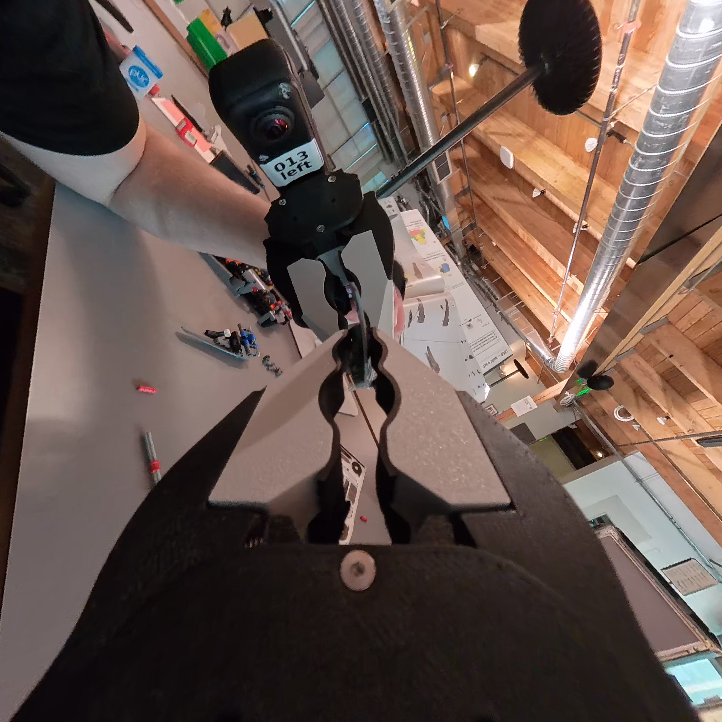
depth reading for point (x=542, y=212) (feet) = 15.9
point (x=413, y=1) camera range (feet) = 13.0
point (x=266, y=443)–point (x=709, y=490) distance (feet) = 24.9
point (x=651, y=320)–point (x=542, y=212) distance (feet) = 7.6
